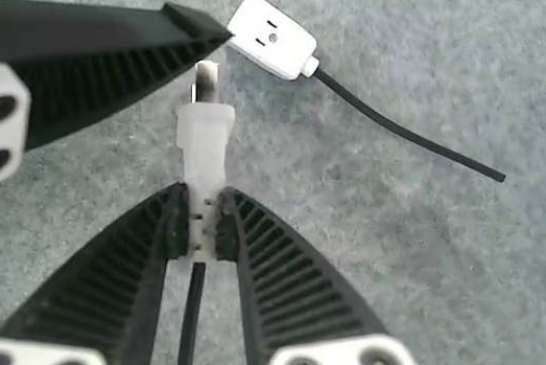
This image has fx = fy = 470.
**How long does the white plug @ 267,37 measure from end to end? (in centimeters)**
Maybe 6 cm.

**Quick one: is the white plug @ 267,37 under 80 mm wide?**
Yep

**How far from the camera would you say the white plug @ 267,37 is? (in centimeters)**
28 cm, roughly.

